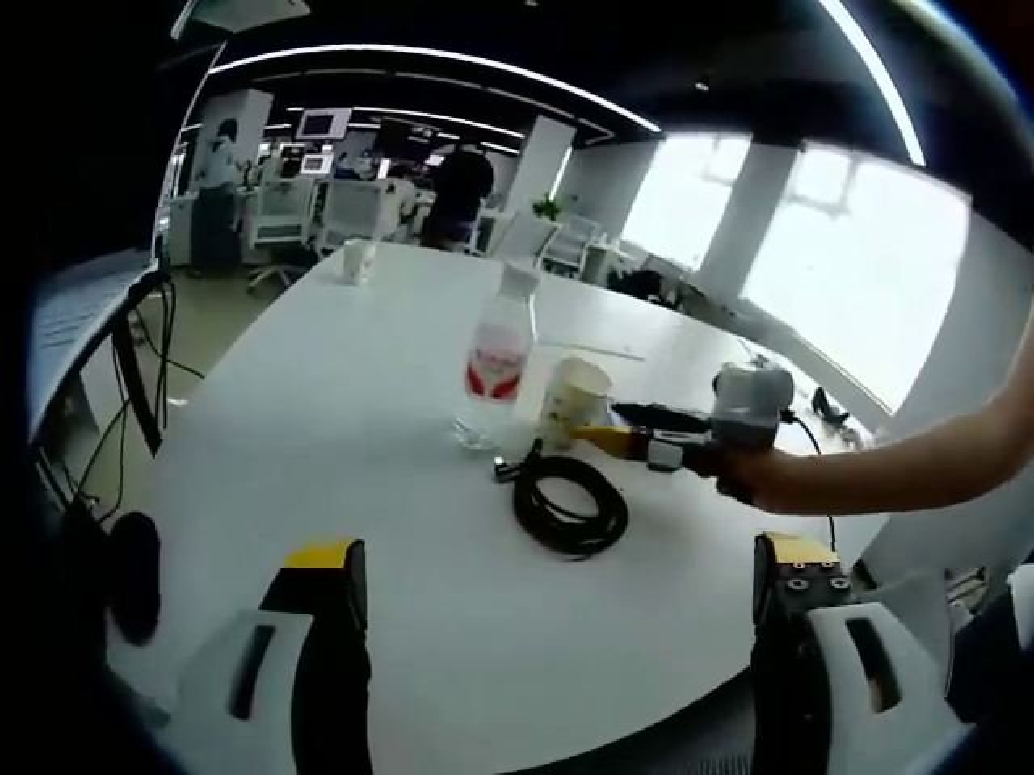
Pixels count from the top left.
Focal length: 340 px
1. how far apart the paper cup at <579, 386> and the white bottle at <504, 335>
I'd say 4.7 in.
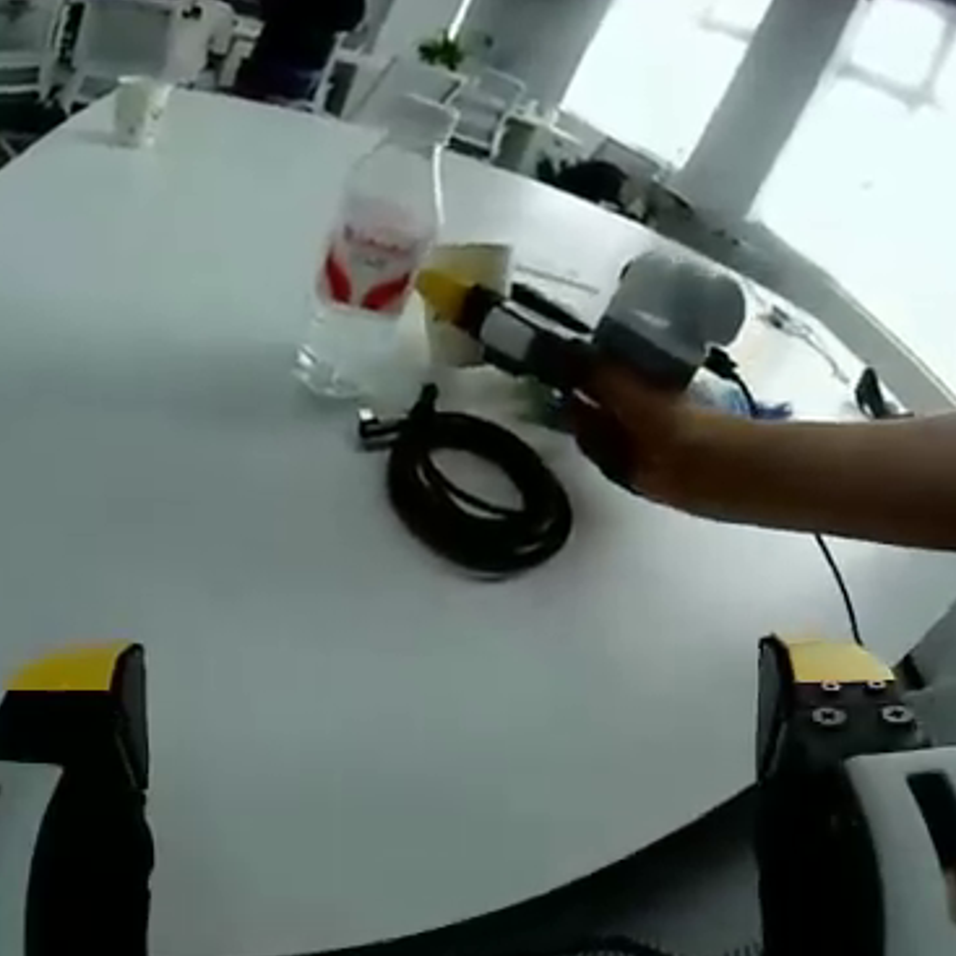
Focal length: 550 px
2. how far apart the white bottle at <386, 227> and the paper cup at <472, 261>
I'd say 2.9 in.
